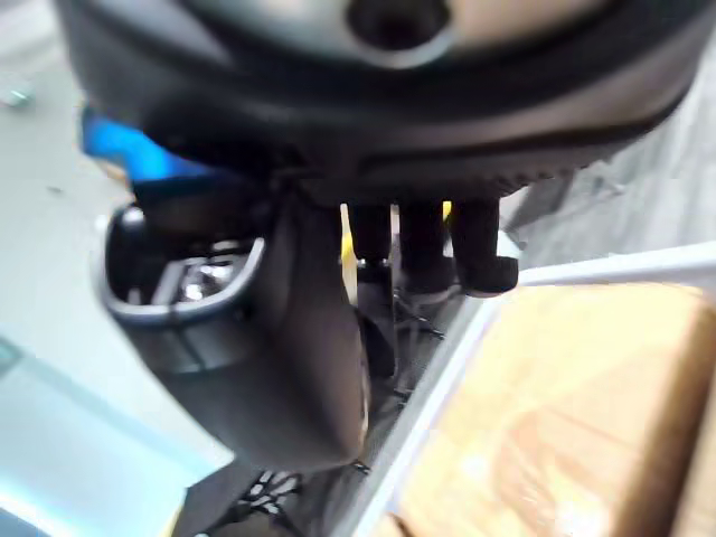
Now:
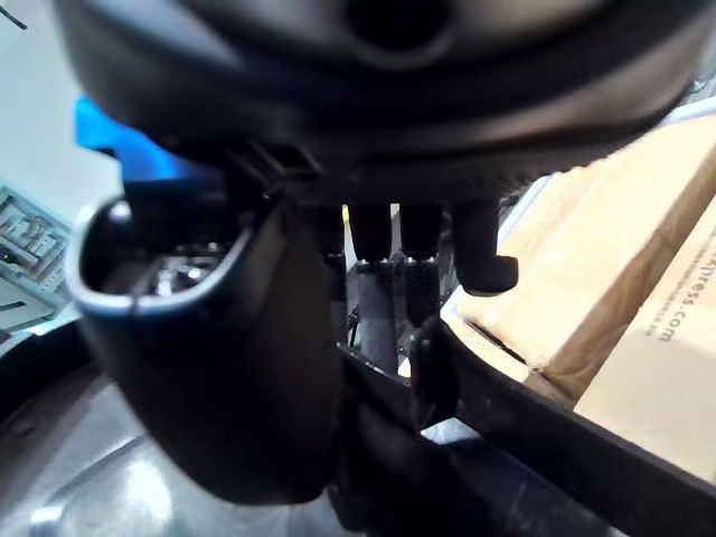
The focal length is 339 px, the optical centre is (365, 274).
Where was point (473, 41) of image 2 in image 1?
on the gripper
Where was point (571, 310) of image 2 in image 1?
out of view
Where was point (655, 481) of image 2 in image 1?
moved
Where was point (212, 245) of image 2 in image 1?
moved
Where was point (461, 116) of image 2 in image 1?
on the gripper
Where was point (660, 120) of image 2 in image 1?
on the gripper
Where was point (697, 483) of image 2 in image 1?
out of view
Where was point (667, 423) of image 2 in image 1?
out of view
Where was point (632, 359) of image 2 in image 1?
out of view
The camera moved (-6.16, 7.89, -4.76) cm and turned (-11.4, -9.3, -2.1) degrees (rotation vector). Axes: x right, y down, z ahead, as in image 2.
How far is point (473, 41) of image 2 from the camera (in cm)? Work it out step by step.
In image 1: it moves with the camera, so can't triangulate
Estimated depth ~ 4.1 cm
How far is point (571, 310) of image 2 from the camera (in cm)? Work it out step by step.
In image 1: out of view, so can't triangulate
Estimated depth ~ 21.0 cm
